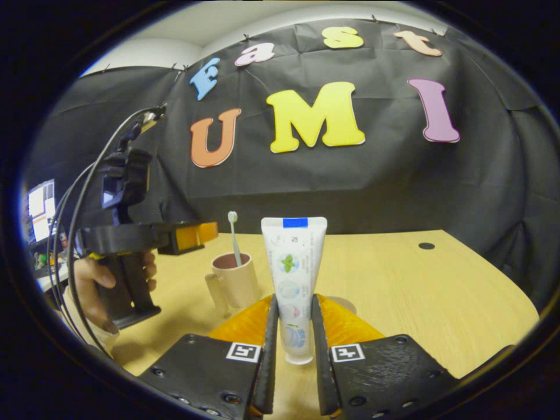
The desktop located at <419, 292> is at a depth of 250 millimeters.
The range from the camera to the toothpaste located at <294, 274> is 114 millimeters.
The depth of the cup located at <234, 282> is 289 millimeters.
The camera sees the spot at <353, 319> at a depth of 89 millimeters.
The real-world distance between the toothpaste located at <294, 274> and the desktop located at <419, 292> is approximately 319 millimeters.
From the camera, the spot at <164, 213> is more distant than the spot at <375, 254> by 536 millimeters.
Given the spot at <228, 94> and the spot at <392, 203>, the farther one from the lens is the spot at <228, 94>.
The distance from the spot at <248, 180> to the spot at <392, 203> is 548 millimeters.
